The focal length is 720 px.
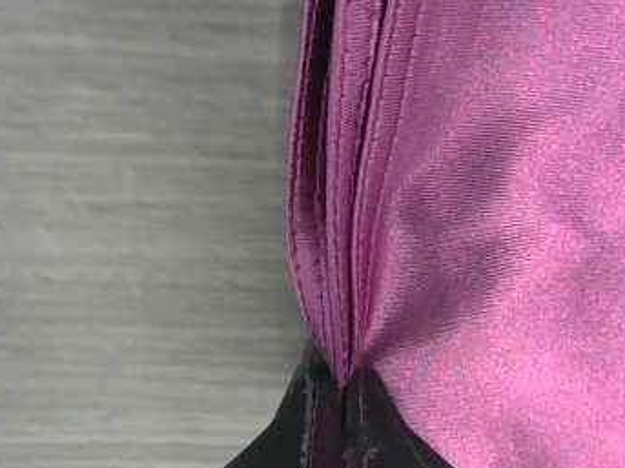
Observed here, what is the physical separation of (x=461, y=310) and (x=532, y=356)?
2.0 cm

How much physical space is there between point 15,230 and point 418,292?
0.258ft

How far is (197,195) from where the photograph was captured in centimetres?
13.3

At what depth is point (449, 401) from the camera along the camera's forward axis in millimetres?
157

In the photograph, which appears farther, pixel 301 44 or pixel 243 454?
pixel 301 44

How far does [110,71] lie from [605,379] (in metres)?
0.12

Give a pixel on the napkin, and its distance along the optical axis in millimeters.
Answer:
[574, 164], 134 millimeters

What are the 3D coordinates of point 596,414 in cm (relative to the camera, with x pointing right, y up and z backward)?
(6.5, -4.1, -15.7)

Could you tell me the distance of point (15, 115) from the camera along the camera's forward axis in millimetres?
127

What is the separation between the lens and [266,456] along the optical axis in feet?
0.31

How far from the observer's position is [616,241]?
0.14m

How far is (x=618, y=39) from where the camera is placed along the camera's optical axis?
12.4cm

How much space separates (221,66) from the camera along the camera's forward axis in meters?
0.12

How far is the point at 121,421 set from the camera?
157mm

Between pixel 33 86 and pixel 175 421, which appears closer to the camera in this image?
pixel 33 86

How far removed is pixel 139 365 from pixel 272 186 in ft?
0.16

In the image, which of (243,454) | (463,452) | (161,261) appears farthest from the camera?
(463,452)

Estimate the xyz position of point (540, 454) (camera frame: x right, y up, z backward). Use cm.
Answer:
(5.3, -5.2, -16.1)
